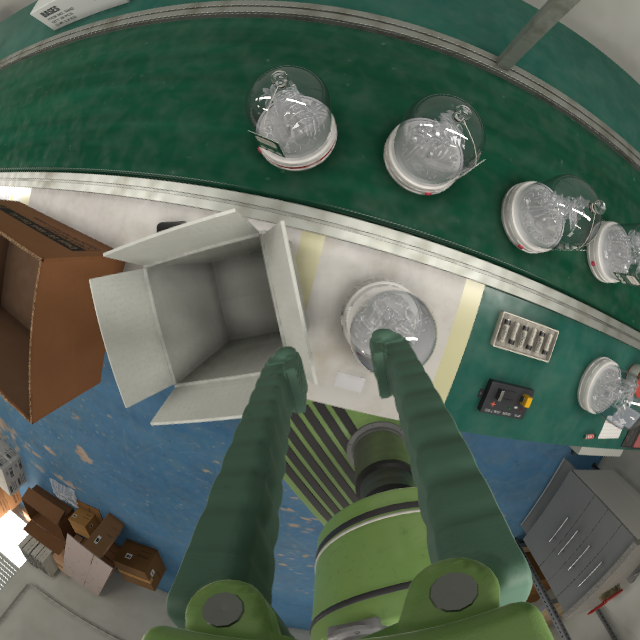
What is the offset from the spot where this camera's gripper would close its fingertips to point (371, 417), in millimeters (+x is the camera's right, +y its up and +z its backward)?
(137, -251, -650)

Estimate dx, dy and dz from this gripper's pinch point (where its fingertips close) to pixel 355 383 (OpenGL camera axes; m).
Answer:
(0.057, -0.091, -0.379)

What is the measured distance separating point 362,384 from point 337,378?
0.051 metres

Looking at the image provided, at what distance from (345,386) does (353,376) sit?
0.087 feet

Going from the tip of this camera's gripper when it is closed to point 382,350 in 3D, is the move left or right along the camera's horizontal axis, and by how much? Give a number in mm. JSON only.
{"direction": "right", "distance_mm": 27}

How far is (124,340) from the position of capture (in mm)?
316

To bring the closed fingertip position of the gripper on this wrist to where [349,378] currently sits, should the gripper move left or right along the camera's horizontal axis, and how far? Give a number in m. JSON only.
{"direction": "right", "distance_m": 0.045}

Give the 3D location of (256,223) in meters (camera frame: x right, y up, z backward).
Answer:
(-0.119, 0.181, -0.563)

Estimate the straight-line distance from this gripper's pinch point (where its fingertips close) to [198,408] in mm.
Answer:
177

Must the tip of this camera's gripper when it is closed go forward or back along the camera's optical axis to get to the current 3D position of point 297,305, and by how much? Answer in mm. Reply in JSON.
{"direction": "forward", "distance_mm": 46}

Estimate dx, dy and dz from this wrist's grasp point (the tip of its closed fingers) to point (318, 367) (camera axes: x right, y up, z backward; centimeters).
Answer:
(-1.6, -5.9, -38.0)

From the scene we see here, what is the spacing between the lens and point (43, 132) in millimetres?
524

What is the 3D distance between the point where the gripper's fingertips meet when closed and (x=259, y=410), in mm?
94

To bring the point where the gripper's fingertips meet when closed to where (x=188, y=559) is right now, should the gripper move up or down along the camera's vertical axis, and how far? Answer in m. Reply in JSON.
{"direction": "down", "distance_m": 0.028}

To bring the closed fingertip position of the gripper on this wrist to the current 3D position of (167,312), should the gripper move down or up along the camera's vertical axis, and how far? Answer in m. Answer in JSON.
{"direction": "up", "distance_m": 0.044}

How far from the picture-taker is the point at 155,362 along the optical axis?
0.351 meters

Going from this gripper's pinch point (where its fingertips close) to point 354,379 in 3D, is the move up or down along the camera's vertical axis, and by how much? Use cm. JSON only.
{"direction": "down", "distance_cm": 8.3}

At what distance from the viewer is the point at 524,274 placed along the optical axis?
1.838 feet

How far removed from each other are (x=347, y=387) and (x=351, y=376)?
0.081 ft

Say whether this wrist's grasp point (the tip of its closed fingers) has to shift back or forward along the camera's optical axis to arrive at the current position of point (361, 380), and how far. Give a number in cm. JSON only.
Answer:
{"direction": "forward", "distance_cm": 37.7}
